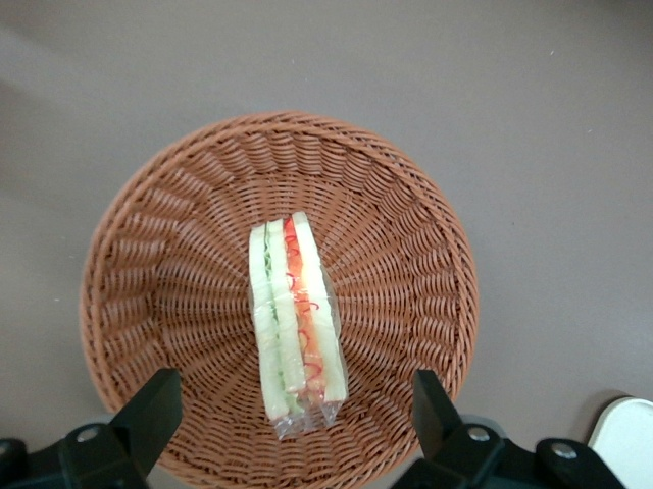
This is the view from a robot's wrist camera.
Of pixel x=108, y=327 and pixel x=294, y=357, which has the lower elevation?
Pixel x=108, y=327
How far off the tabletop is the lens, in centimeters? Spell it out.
Thirty-four centimetres
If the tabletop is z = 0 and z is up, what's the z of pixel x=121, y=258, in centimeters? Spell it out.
Four centimetres
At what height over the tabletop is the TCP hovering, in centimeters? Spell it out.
Eighteen centimetres
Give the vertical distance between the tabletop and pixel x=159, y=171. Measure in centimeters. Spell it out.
Six centimetres
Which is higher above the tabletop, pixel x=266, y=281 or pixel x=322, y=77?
Pixel x=266, y=281
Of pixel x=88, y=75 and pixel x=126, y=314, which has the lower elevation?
Pixel x=88, y=75
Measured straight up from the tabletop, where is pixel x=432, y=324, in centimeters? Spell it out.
Three centimetres
